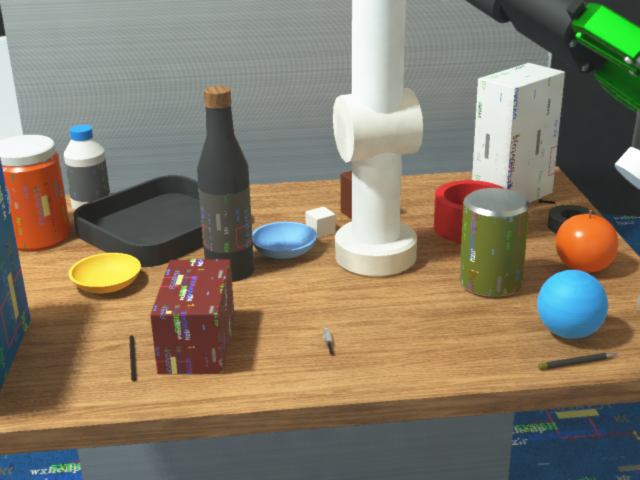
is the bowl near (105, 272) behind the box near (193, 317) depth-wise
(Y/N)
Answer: Y
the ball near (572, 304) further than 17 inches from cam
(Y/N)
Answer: Y
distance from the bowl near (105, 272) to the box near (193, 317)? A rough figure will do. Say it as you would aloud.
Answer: ten inches
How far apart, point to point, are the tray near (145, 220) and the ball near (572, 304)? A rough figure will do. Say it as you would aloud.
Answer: twenty-four inches
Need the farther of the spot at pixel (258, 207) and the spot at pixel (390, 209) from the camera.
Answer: the spot at pixel (258, 207)
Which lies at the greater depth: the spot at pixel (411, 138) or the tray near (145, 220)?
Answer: the tray near (145, 220)
